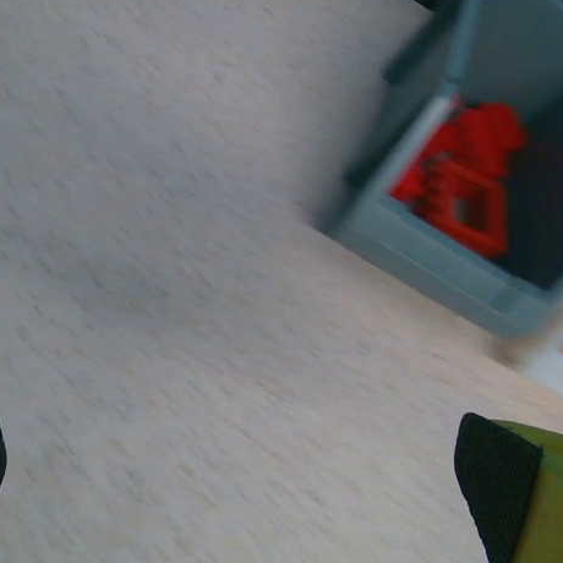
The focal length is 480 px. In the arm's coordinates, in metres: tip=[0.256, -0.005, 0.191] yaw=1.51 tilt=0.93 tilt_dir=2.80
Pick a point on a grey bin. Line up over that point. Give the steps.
Grey bin: at (508, 42)
Going straight down, the gripper lands at: (112, 462)
Offset right in the picture ≈ 0.285 m
Offset up in the picture ≈ 0.328 m
Picture right, in the arm's axes = (cos(yaw), sin(yaw)) = (cos(1.51), sin(1.51)) = (0.061, 0.998)
Picture up, in the arm's axes = (-sin(yaw), cos(yaw)) = (-0.998, 0.061)
Move = offset right · picture right + offset up · picture up = 0.285 · (0.061, 0.998) + 0.328 · (-0.998, 0.061) = (-0.310, 0.304) m
Goal = tip + move = (0.256, -0.005) + (-0.310, 0.304) = (-0.054, 0.299) m
Distance to move = √((-0.310)² + 0.304²) = 0.434 m
Lined up before the move (within 0.02 m)? 0.434 ≥ 0.02, so no
